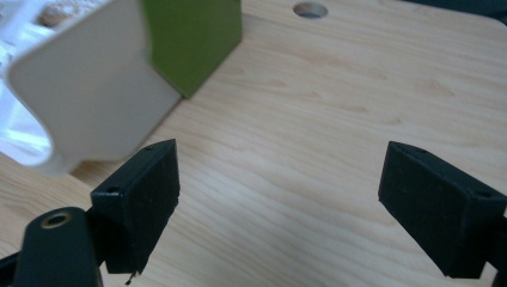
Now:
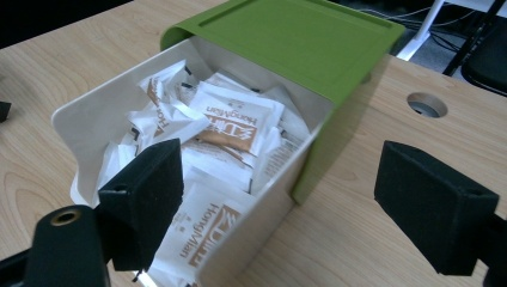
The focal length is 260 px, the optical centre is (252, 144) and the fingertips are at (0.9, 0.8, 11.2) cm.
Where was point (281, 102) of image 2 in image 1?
out of view
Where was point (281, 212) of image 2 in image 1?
[164, 101]
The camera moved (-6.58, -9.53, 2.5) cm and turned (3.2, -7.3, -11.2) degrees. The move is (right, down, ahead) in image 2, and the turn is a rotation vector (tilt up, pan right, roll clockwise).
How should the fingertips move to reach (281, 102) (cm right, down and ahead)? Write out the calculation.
Same point in image 1: out of view, so can't triangulate
Depth by eye ≈ 19.5 cm
Right of the camera = (x − centre x) × depth / focal length = (281 − 252) × 19.5 / 260 = 2.2 cm
Down from the camera = (y − centre y) × depth / focal length = (102 − 144) × 19.5 / 260 = -3.1 cm
Offset = (right, down, depth) − fingertips = (2.2, -3.1, 19.5) − (0.9, 0.8, 11.2) = (1.3, -3.9, 8.3) cm
Would closing now pinch that exact spot? no
